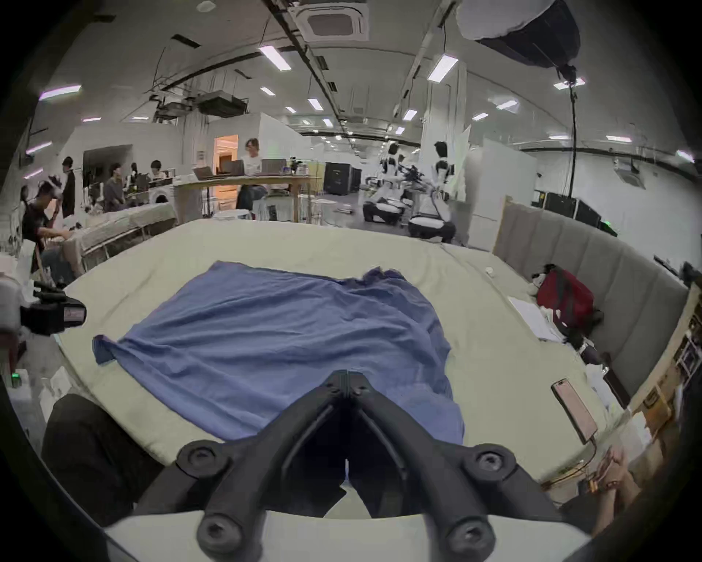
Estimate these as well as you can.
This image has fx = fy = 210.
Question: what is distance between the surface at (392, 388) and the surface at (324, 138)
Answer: About 9.303 meters.

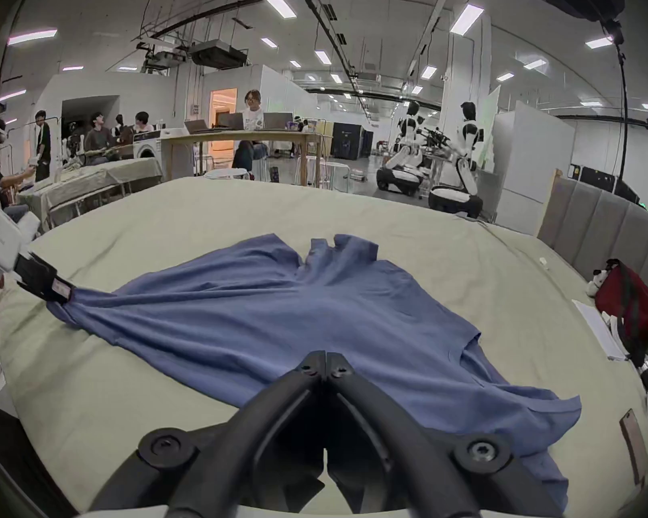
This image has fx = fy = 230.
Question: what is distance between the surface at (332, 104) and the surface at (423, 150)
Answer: About 5.698 meters.

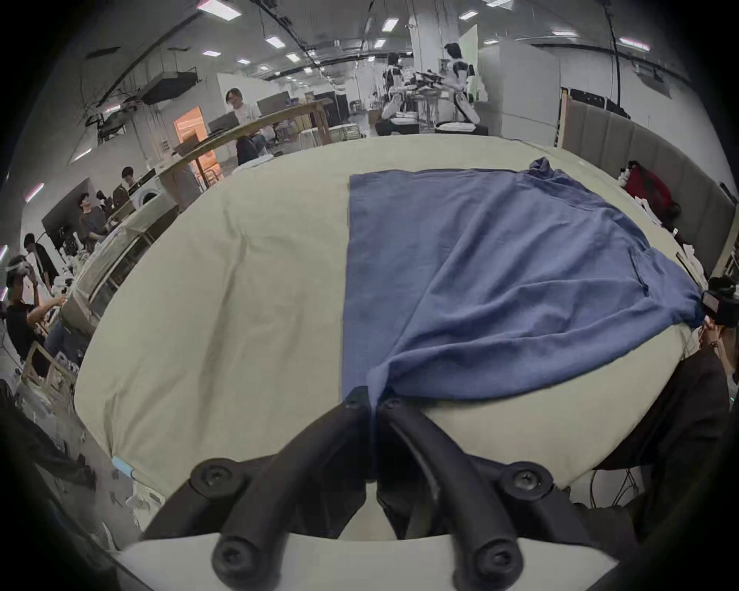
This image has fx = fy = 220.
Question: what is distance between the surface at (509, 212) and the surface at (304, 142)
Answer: About 2.971 meters.

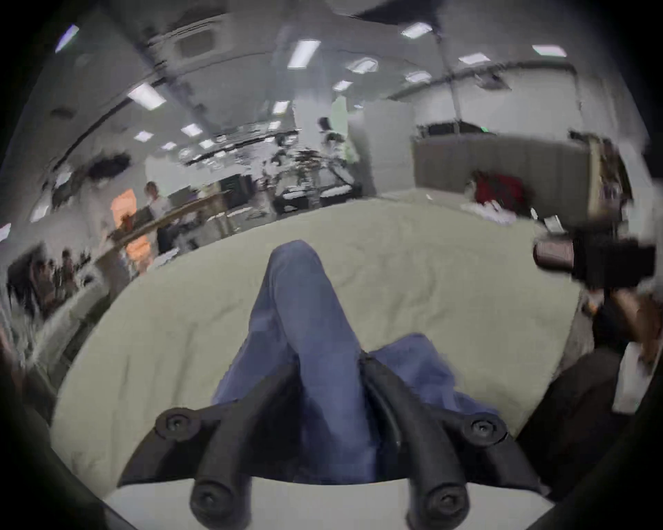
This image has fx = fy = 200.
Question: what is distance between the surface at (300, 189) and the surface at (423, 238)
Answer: About 3.804 meters.

